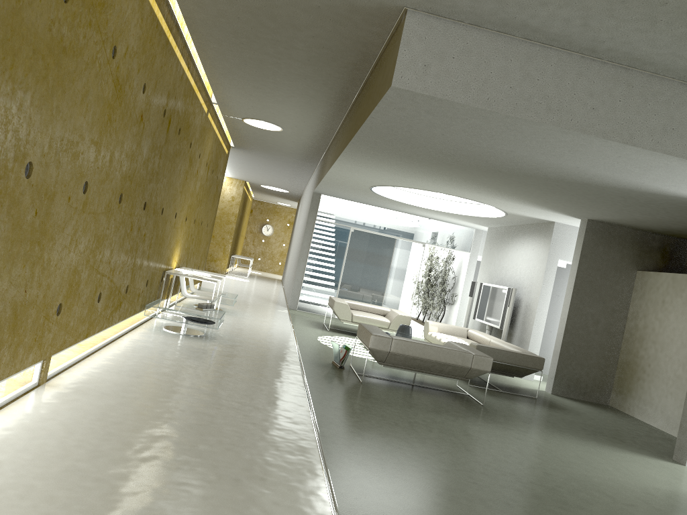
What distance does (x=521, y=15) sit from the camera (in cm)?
426

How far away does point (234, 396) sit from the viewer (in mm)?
5044

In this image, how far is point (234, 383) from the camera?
548cm

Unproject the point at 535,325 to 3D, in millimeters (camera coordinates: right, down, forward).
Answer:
(3220, 1145, 10002)

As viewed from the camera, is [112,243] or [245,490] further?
[112,243]

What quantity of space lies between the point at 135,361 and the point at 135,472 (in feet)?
8.41

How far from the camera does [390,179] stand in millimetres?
9189

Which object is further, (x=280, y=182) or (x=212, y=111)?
(x=280, y=182)

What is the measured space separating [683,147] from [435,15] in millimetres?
2283

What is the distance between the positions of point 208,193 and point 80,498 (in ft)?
29.7

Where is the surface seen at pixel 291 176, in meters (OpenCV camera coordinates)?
(-1.43, -2.24, 16.36)

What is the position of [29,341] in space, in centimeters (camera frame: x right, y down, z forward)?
(-203, 55, 385)

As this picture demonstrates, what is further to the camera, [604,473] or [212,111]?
[212,111]

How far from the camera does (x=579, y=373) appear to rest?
9.01 metres

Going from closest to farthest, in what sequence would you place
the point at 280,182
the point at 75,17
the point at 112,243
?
the point at 75,17, the point at 112,243, the point at 280,182

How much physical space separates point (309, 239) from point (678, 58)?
31.9ft

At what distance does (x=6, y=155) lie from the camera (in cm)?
301

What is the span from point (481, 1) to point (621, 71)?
1419 millimetres

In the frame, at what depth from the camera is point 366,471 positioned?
12.8ft

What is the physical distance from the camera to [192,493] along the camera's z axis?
3034 mm

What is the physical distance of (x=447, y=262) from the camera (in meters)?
14.6

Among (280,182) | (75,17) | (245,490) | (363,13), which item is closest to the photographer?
(245,490)

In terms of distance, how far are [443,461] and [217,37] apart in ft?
15.2
